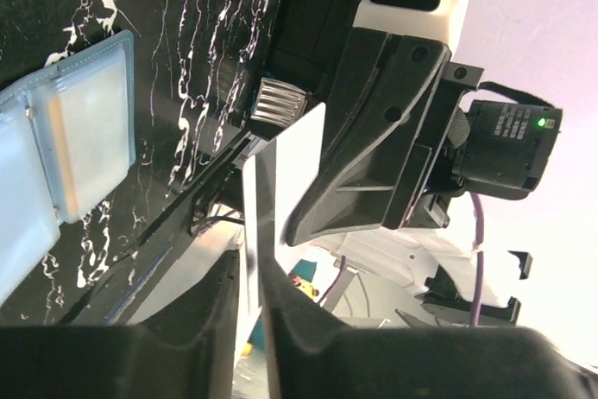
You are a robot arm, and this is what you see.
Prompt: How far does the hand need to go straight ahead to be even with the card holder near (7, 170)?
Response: about 3.9 cm

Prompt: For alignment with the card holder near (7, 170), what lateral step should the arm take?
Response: 10.8 cm to the left

